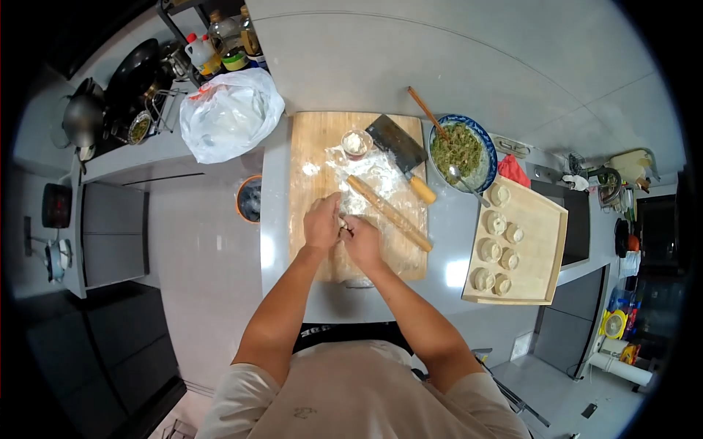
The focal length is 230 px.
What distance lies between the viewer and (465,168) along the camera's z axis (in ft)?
1.952

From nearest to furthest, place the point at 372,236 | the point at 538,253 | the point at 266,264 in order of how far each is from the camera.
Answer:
1. the point at 372,236
2. the point at 266,264
3. the point at 538,253

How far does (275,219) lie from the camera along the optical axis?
564 mm

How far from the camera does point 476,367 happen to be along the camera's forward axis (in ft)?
0.938

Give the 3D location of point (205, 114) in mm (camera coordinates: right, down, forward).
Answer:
(-396, -292, 466)

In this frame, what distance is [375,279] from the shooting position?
1.504 feet

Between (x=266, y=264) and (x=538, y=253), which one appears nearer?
(x=266, y=264)

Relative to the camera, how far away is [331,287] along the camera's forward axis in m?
0.564

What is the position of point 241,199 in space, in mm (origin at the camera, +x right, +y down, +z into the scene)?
(-575, -116, 1081)

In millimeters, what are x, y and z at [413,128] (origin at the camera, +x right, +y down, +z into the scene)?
(180, -266, 584)

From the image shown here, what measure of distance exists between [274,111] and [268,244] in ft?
1.123

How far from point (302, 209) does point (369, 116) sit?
0.315 m

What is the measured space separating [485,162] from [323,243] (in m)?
0.529

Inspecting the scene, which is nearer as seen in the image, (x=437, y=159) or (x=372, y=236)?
(x=372, y=236)

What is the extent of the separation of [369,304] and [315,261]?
216 mm

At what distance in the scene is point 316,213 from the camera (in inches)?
20.20

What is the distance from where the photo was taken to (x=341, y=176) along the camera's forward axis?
0.564 m

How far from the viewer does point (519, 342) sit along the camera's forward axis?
1.484m

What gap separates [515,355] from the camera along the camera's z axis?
1480 millimetres

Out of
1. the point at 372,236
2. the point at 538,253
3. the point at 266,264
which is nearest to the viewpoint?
the point at 372,236

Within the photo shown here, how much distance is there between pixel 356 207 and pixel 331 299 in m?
0.251

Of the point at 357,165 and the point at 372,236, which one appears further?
the point at 357,165

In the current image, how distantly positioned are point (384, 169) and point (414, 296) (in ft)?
1.077
